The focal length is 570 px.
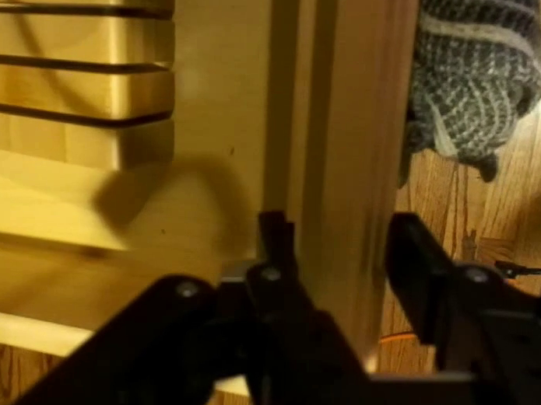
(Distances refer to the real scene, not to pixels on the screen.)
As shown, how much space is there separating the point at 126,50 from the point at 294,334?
6.89 inches

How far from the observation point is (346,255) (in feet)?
0.571

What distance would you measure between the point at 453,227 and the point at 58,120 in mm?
894

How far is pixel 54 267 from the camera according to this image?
29.2 cm

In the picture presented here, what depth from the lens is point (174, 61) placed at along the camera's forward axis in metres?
0.262

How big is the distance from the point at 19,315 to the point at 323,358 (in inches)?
7.71

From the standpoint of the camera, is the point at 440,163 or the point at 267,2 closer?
the point at 267,2

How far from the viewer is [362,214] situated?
0.171 m

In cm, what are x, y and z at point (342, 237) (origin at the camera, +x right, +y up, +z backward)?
(2.1, -1.1, -17.3)

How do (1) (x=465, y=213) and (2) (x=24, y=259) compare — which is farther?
(1) (x=465, y=213)

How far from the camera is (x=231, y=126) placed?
262 millimetres

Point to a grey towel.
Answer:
(476, 56)

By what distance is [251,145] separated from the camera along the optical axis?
0.261 metres

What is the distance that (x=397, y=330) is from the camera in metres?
1.117

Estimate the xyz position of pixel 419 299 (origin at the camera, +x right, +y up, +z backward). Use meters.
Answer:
(0.037, -0.024, -0.144)

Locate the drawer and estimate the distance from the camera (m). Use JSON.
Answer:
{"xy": [227, 64], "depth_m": 0.253}

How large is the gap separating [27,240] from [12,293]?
0.059 m

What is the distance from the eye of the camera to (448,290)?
12.6cm

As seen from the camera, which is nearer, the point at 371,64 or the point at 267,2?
the point at 371,64

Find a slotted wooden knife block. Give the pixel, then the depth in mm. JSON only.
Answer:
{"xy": [9, 80], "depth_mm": 256}
